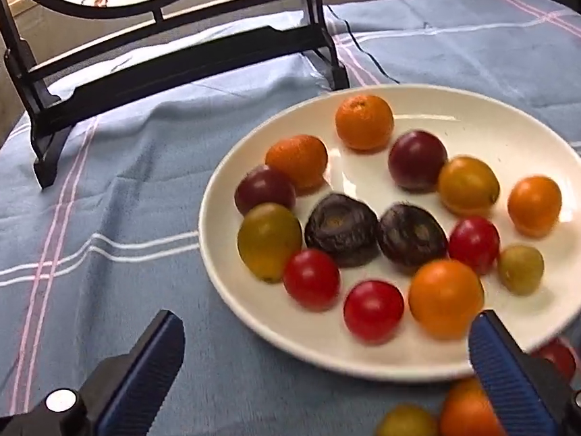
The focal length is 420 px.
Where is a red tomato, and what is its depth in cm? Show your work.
Position in the image: (374, 307)
Endpoints: (357, 337), (387, 283)
Size in pixels = sqrt((387 - 357)^2 + (337 - 283)^2) = 62 px
Actual size ≈ 3.0 cm
Depth = focal length * actual size / size in pixels = 420 * 3.0 / 62 = 20.3 cm
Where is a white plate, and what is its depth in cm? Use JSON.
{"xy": [472, 124], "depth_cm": 32.0}
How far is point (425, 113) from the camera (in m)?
0.34
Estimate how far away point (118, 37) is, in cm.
37.9
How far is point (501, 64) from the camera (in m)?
0.44
